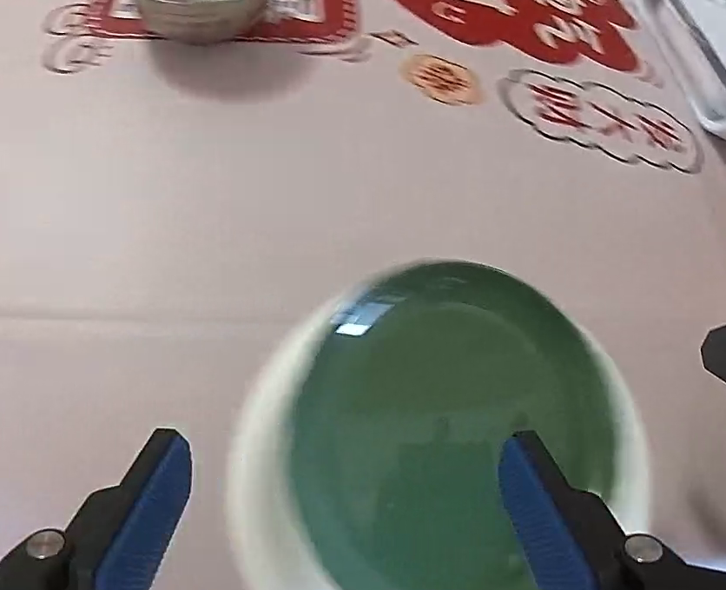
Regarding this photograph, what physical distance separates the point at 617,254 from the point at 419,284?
0.182 meters

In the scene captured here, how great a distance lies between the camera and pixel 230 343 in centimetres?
25.8

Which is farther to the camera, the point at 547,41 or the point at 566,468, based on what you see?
the point at 547,41

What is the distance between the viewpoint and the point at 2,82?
286mm

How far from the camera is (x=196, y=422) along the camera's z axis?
23.9 cm

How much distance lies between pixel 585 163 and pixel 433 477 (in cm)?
26.5

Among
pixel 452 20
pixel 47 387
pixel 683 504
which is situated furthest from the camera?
pixel 452 20

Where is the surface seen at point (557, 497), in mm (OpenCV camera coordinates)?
(36, 37, 88)

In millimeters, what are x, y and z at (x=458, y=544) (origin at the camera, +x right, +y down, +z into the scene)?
(45, 113, 222)

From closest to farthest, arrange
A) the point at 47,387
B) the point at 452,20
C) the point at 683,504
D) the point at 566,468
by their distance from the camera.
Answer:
the point at 47,387 < the point at 566,468 < the point at 683,504 < the point at 452,20

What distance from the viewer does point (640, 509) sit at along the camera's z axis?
25.2cm

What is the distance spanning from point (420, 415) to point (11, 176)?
0.267 metres

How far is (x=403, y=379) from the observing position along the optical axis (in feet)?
0.786

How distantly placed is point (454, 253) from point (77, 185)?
22.3 cm

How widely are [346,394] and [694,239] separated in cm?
32.6

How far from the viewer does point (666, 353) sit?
32.2 cm

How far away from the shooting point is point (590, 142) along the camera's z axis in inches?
15.03

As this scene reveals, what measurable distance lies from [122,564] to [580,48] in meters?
0.518

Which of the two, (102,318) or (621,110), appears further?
(621,110)

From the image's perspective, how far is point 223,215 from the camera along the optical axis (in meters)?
0.284

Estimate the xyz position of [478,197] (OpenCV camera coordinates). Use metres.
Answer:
(0.073, -0.062, 0.331)

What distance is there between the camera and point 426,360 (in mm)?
247

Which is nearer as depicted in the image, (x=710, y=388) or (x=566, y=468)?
(x=566, y=468)
